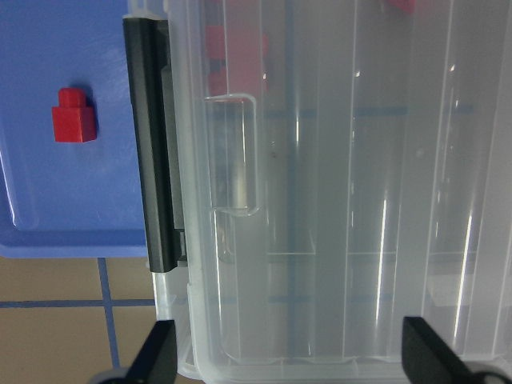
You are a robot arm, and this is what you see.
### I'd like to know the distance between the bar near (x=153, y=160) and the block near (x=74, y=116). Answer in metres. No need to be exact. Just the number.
0.20

